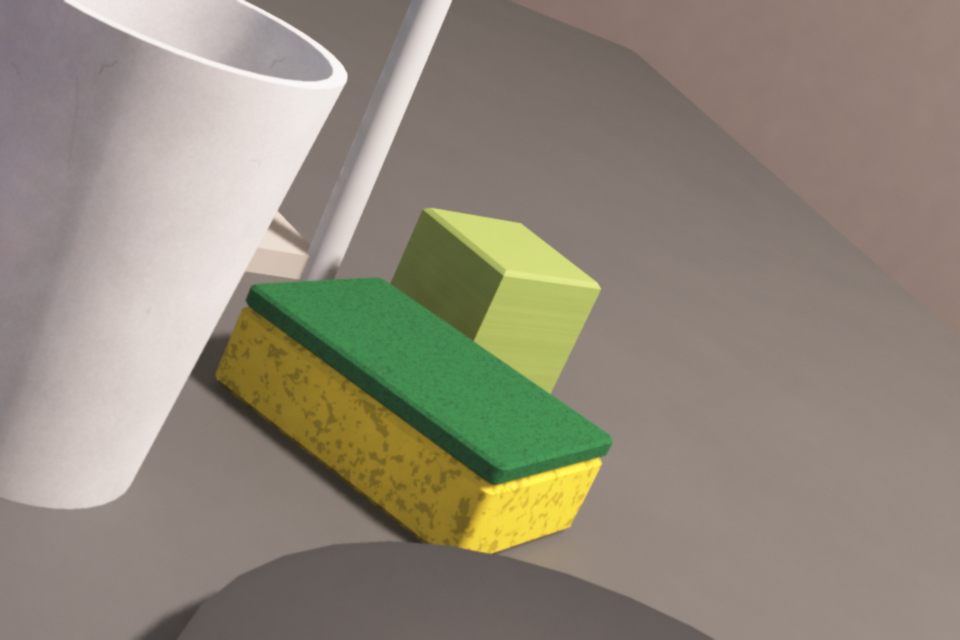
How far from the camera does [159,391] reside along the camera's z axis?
33.2 cm

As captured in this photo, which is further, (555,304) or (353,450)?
(555,304)

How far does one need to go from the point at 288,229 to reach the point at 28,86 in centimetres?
23.8

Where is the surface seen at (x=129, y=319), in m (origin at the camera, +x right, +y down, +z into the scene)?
(-0.070, 0.000, 0.313)

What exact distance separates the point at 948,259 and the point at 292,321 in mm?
2765

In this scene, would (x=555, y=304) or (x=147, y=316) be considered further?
(x=555, y=304)

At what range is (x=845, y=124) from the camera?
321.8 cm

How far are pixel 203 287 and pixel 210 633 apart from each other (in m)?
0.072

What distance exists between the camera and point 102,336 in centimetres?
31.3

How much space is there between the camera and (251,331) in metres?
0.412

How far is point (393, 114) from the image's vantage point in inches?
19.65

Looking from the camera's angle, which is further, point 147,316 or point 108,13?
point 108,13

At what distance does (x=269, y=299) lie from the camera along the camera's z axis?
1.341 feet

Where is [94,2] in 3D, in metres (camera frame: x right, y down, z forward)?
(-0.084, -0.069, 0.342)

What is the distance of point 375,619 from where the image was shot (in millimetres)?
324

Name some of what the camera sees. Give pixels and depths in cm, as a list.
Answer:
- cube [498,289]: 47.0 cm

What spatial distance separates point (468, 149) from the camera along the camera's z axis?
2.586ft

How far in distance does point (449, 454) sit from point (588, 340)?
0.706ft
